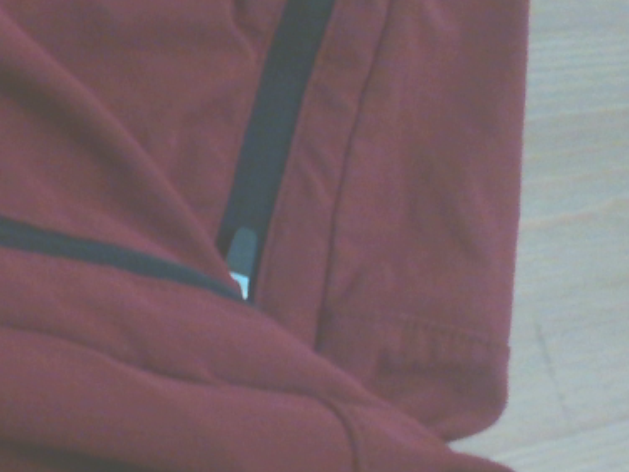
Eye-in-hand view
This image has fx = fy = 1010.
(1) Is point (434, 342) farther from the camera than point (35, 380)? (yes/no)
Solution: yes
(2) Which is the more faraway one, point (507, 305) or point (15, 400)?
Solution: point (507, 305)
(3) So how far away from us is point (325, 5) in this picture?
Solution: roughly 0.221 m
(4) I need to know if point (449, 89) is closer than 0.45 m to the camera. (yes/no)
Solution: yes
(5) Estimate the camera's range to point (464, 84).
Solution: roughly 0.234 m
